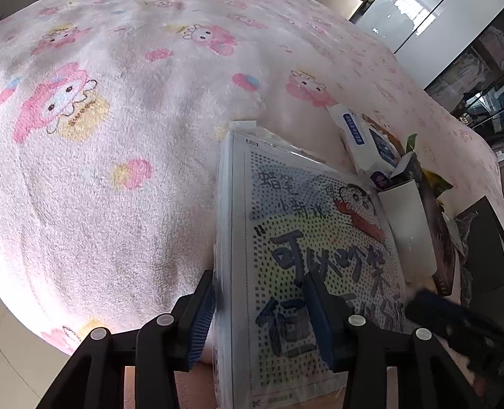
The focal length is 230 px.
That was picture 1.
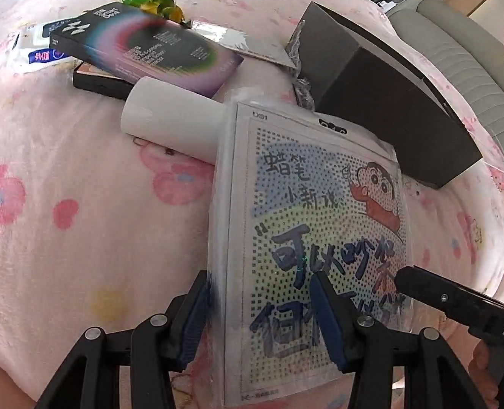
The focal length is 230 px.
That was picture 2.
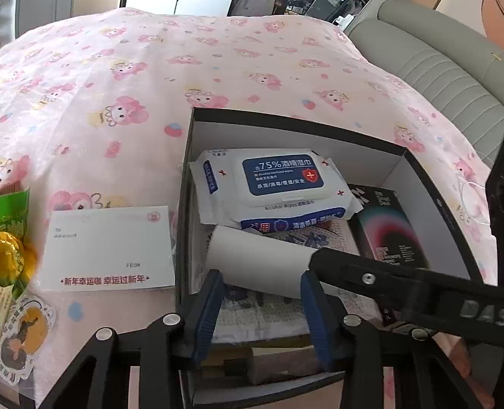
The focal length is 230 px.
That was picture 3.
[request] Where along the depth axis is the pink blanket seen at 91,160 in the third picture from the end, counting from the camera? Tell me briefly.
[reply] Depth: 11.5cm.
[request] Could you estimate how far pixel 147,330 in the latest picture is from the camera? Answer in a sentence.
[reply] That's 6.6cm.
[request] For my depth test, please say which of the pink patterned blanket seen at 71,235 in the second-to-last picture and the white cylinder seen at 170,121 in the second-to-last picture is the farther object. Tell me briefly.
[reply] Looks like the white cylinder.
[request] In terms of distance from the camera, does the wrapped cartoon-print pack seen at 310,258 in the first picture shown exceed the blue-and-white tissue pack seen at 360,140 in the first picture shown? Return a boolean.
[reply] False
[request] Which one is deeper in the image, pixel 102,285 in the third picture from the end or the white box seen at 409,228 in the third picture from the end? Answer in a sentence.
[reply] The more distant is the white box seen at 409,228 in the third picture from the end.
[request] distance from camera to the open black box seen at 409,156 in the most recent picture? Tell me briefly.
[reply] Somewhere near 27.5cm.
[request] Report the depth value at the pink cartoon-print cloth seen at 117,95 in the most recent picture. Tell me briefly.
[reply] Looks like 31.9cm.
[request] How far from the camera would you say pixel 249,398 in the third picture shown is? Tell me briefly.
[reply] Roughly 7.6cm.
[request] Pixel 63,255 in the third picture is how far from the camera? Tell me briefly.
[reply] 16.1cm or so.
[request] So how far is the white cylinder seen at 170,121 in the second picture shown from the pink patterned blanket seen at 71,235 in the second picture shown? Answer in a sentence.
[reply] I'd say 9.1cm.
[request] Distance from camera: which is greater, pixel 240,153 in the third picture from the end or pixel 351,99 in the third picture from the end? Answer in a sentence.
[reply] Pixel 351,99 in the third picture from the end is farther.
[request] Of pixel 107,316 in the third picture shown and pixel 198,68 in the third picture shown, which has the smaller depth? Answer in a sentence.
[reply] Pretty sure it's pixel 107,316 in the third picture shown.
